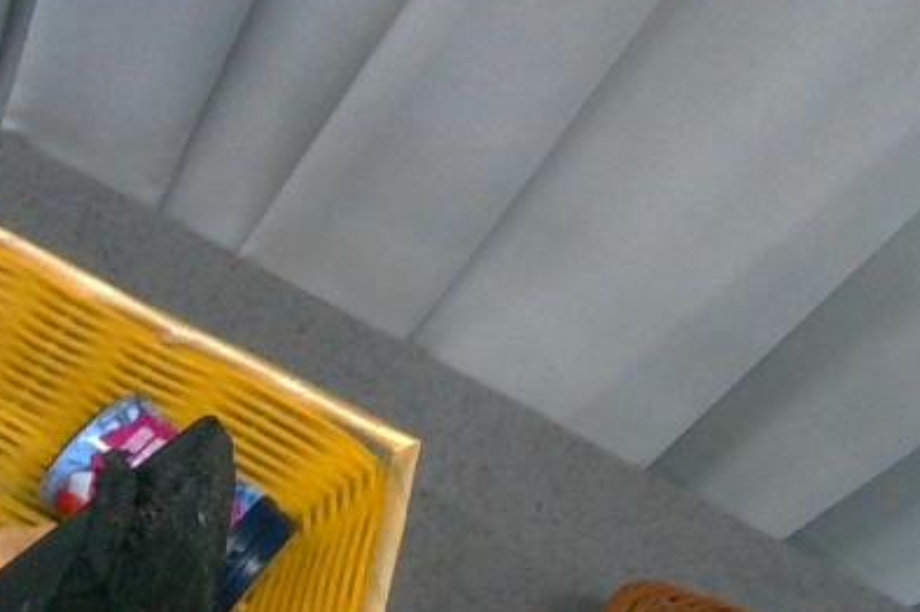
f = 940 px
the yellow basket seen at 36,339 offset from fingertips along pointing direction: 21 cm.
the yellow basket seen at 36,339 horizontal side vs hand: Left.
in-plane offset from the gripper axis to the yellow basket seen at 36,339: 19 cm to the left, 12 cm down.
